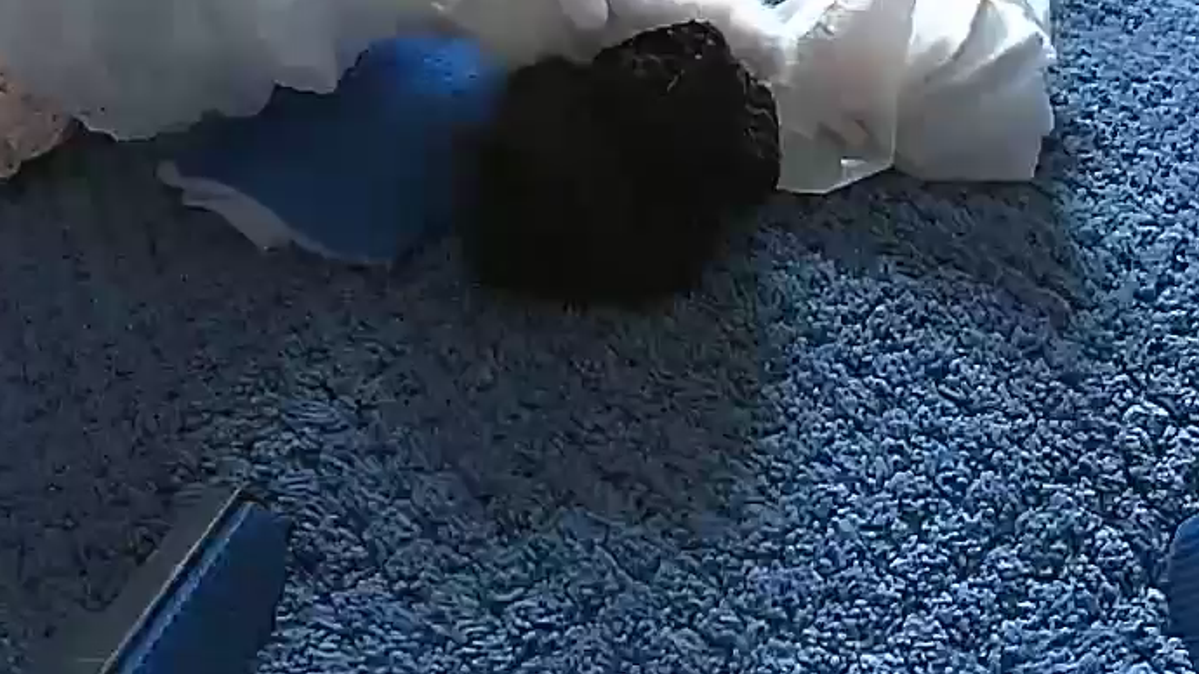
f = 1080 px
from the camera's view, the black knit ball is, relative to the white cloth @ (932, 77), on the left.
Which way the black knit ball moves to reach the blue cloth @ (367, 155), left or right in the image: left.
